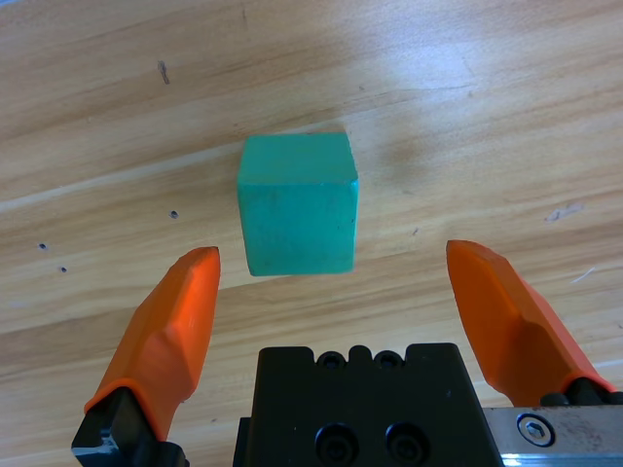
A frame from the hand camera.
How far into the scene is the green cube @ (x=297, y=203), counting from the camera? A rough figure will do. approximately 13 cm
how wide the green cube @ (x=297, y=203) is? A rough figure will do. approximately 4 cm
